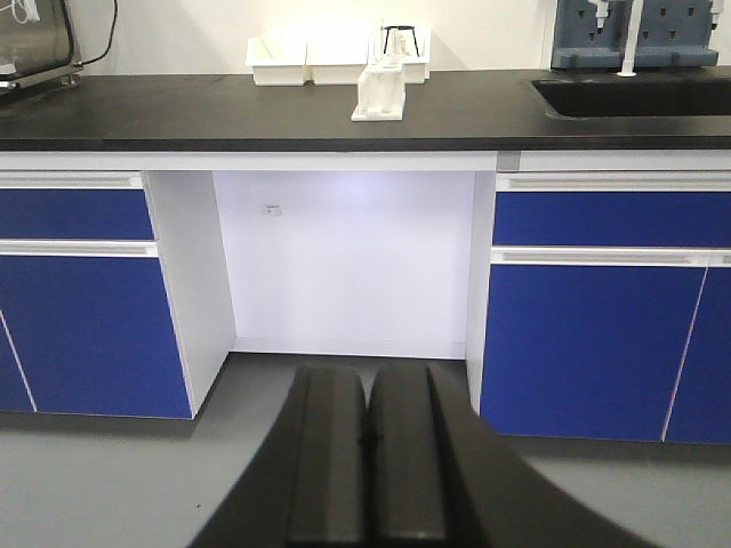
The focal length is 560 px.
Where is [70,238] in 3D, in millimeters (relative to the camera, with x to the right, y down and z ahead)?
(-596, -34, 1157)

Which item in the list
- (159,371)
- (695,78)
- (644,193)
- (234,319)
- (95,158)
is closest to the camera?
(644,193)

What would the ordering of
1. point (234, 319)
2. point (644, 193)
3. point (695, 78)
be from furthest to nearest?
point (234, 319) → point (695, 78) → point (644, 193)

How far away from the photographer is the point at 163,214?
1167 millimetres

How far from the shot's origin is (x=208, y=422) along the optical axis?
1428 millimetres

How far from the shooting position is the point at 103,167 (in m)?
1.074

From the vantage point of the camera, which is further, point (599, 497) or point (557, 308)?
point (599, 497)

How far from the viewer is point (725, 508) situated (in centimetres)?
113.7

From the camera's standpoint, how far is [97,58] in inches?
66.43

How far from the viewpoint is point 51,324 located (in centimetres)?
125.5

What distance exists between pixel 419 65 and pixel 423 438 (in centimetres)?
142.9

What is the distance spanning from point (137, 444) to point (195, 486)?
0.221 meters

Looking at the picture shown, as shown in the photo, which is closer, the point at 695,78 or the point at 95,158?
the point at 95,158

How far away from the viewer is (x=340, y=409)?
95 mm

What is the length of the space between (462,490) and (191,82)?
163.6 cm

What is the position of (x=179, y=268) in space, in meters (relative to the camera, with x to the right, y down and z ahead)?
(-0.406, 0.031, 1.248)

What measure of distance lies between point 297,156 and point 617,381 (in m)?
0.781

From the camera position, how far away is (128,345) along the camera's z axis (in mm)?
1259

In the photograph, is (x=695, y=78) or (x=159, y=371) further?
(x=695, y=78)

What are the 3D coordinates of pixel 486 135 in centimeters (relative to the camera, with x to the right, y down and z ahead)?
(20.7, -20.5, 97.4)

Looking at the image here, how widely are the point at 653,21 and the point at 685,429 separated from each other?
3.377ft

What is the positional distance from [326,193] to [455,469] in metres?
1.363

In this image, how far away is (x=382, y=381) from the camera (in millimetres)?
106
